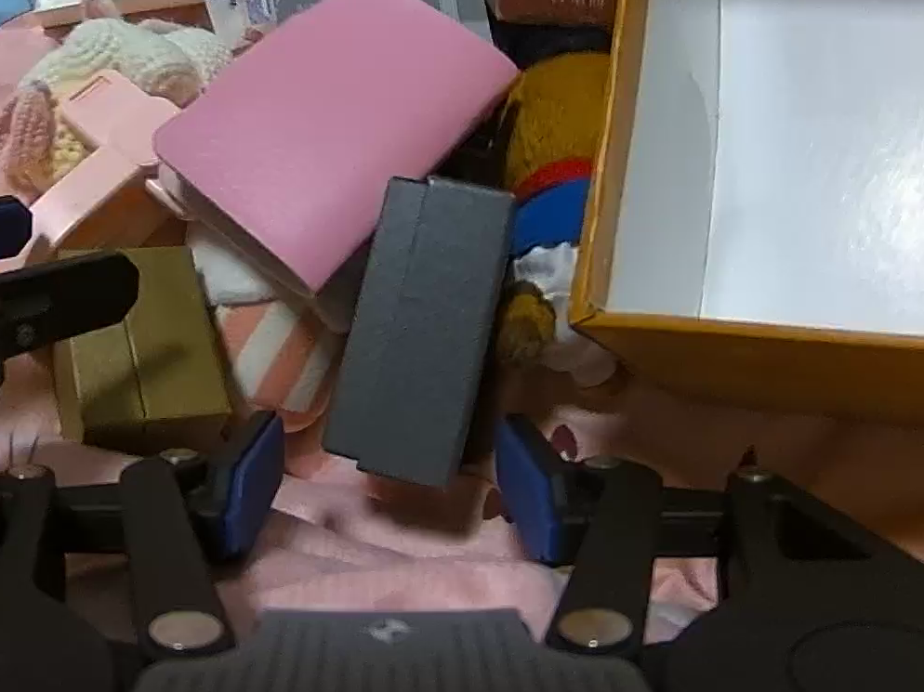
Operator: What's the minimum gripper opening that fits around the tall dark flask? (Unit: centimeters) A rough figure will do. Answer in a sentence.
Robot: I don't see a tall dark flask.
Operator: How far away from the viewer does the matte dark grey case sit? (Unit: centimeters) A rough figure will do. Tell me briefly.
Robot: About 17 cm from the camera.
